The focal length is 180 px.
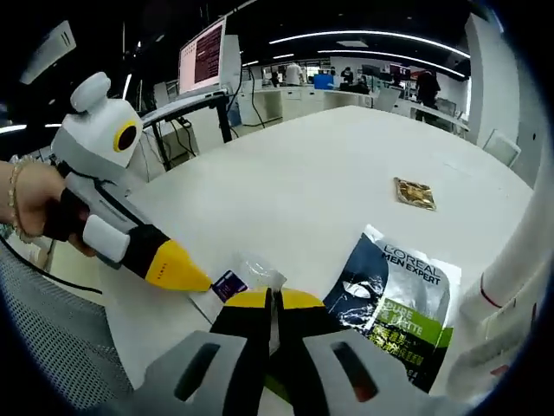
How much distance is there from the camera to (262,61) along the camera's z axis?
13.567 ft

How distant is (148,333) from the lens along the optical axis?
0.098 m

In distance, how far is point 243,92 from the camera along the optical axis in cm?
298.8

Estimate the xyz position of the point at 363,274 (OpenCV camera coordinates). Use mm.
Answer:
(70, 52, 126)

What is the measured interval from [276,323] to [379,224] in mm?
139

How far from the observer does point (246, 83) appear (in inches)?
115.17

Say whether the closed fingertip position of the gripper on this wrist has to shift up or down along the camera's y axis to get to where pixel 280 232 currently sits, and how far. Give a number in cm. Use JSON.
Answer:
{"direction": "up", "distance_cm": 3.1}

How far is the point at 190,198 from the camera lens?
248mm

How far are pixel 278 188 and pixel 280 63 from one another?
19.124 feet

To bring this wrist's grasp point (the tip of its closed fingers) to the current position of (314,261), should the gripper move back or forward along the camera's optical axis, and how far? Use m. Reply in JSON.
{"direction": "forward", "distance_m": 0.020}

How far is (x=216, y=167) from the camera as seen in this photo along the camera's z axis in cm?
31.8

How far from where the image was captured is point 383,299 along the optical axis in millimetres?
105

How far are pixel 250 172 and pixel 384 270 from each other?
23.3cm

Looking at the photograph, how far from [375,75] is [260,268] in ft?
18.601

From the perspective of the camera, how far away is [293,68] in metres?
3.467

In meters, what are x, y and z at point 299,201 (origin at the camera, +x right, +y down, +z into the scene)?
(0.029, -0.008, 0.214)

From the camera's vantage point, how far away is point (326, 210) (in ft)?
0.647

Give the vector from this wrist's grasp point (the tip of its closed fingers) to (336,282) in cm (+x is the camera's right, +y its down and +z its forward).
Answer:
(3.6, 0.2, 0.0)

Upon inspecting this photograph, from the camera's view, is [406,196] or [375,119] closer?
[406,196]

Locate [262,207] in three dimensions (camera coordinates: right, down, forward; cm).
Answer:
(-1.4, -0.1, 21.2)

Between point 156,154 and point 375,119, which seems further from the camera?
point 156,154

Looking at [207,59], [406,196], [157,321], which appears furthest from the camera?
[207,59]

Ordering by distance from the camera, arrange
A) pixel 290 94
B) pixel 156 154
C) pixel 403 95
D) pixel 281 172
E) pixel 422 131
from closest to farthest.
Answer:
pixel 281 172 → pixel 422 131 → pixel 156 154 → pixel 290 94 → pixel 403 95

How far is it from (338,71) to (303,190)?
19.113 ft

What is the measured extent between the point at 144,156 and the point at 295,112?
85.87 inches

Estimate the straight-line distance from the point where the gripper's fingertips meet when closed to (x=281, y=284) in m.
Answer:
0.009

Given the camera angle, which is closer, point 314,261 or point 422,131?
point 314,261
